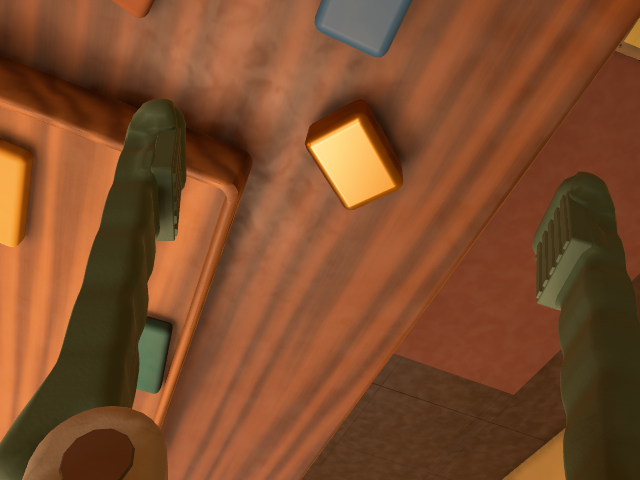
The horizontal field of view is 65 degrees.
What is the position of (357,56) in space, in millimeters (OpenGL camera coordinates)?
(36, 177, -481)

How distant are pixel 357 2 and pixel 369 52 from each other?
4.2 centimetres

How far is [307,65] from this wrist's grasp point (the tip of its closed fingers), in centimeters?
35.1

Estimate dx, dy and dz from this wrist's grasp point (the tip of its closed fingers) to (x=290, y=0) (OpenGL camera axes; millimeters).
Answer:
(-43, 198, -283)

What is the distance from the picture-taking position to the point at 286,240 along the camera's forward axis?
61.7 centimetres

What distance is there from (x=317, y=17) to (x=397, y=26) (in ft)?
0.223

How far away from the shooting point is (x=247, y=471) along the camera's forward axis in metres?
0.940

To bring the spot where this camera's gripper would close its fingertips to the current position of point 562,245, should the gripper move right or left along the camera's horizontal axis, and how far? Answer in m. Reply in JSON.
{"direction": "right", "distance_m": 0.054}

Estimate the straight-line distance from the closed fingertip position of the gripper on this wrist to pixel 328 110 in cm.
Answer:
35.9

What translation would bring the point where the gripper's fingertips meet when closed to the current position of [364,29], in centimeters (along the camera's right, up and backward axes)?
(2.1, 15.5, -24.5)

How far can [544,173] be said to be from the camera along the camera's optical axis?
1.337 m

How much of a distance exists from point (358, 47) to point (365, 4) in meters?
0.035

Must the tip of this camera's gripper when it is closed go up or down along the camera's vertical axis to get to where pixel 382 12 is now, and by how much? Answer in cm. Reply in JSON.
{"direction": "up", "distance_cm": 16.5}

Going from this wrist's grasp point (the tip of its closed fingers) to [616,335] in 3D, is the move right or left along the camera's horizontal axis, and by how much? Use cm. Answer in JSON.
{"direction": "right", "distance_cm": 4.8}

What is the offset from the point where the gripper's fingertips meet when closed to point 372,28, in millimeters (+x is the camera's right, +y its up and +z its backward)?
(28, 156, -244)

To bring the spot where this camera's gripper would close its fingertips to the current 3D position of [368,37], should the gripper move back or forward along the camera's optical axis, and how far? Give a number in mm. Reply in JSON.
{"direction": "forward", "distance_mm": 248}

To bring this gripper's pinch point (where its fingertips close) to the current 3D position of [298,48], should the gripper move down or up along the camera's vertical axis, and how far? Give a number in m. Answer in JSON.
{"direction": "up", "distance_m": 0.163}

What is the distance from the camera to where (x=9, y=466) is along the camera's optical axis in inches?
2.71

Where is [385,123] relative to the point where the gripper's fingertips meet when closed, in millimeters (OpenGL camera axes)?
(52, 99, -343)

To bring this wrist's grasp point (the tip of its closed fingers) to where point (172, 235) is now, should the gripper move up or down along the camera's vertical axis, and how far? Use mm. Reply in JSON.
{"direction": "down", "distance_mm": 21}
